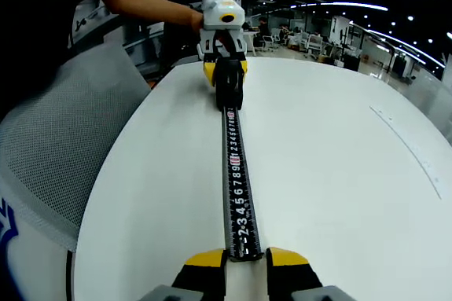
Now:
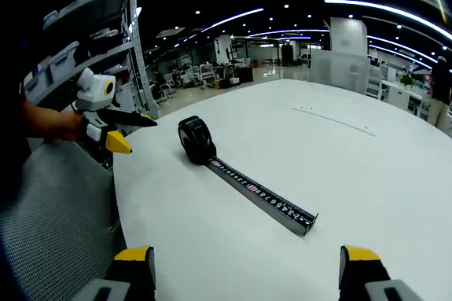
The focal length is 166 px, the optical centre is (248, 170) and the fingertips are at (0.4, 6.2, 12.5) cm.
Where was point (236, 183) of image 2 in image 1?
[225, 145]
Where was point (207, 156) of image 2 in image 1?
[229, 104]
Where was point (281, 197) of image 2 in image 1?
[250, 192]
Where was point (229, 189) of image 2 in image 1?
[217, 148]
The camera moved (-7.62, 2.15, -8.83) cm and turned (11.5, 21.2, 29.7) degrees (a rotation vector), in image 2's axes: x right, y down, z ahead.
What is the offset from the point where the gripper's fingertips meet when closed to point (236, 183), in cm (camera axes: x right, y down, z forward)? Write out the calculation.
In image 1: (225, 145)
Lens distortion: small
With the camera's turn undone = (225, 145) rotated by (-11.5, -21.2, -29.7) degrees = (156, 210)
Shift in x = 156 − 236 = -80 px
Pixels from centre = 156 − 248 = -92 px
Depth = (focal length × move right − pixels from centre × move ahead) ÷ shift = (166 × (-7.62) − (-92) × (-8.83)) ÷ (-80) = (-1264.92 − 812.36) ÷ (-80) = -2077.28 ÷ (-80) = 26.0 cm
Right of the camera = (x − centre x) × depth ÷ focal length = (236 − 248) × 26.0 ÷ 166 = -1.9 cm
Down from the camera = (y − centre y) × depth ÷ focal length = (183 − 170) × 26.0 ÷ 166 = 2.0 cm
From the fingertips = (right, down, depth) − fingertips = (-1.9, 2.0, 26.0) − (0.4, 6.2, 12.5) = (-2.3, -4.2, 13.5) cm
Is that point where the fingertips would close? no
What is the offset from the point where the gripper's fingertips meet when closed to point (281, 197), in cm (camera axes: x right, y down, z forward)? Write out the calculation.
In image 1: (250, 192)
Lens distortion: small
With the camera's turn undone = (250, 192) rotated by (-11.5, -21.2, -29.7) degrees = (209, 241)
Shift in x = 209 − 281 = -72 px
Pixels from centre = 209 − 248 = -39 px
Depth = (focal length × move right − pixels from centre × move ahead) ÷ shift = (166 × (-7.62) − (-39) × (-8.83)) ÷ (-72) = (-1264.92 − 344.37) ÷ (-72) = -1609.29 ÷ (-72) = 22.4 cm
Right of the camera = (x − centre x) × depth ÷ focal length = (281 − 248) × 22.4 ÷ 166 = 4.5 cm
Down from the camera = (y − centre y) × depth ÷ focal length = (197 − 170) × 22.4 ÷ 166 = 3.6 cm
From the fingertips = (right, down, depth) − fingertips = (4.5, 3.6, 22.4) − (0.4, 6.2, 12.5) = (4.1, -2.6, 9.9) cm
Is that point where the fingertips would close? no
